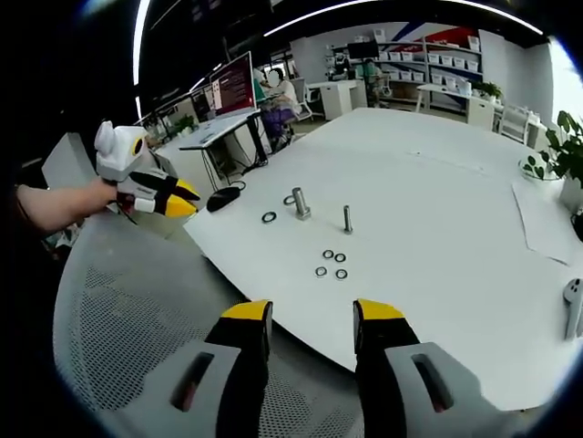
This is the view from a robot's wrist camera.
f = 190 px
Q1. Please estimate how far pixel column 306, row 370 lies from pixel column 324, row 161.
a: 54.5 cm
b: 31.9 cm
A1. a: 54.5 cm

Q2. Pixel column 201, row 324 and pixel column 281, row 233: which of them is farther from the lens?
a: pixel column 281, row 233
b: pixel column 201, row 324
A2. a: pixel column 281, row 233

Q3. Depth check: is pixel column 306, row 370 in front of pixel column 286, row 97 from the camera's point of view?
a: No
b: Yes
A3. b: Yes

Q4. Measure pixel column 201, row 324 to pixel column 281, row 233, straight line.
a: 16.8 cm
b: 24.2 cm
A4. b: 24.2 cm

Q5. depth of pixel column 449, row 328
a: 10.2 cm
b: 16.8 cm
c: 6.2 cm
d: 3.7 cm
A5. b: 16.8 cm

Q6. how far away is pixel column 357, row 97 from pixel column 449, row 328
a: 426.9 cm
b: 128.2 cm
c: 233.9 cm
A6. a: 426.9 cm

Q7. Between pixel column 324, row 161 and pixel column 357, row 97, which is at greater depth?
a: pixel column 357, row 97
b: pixel column 324, row 161
A7. a: pixel column 357, row 97

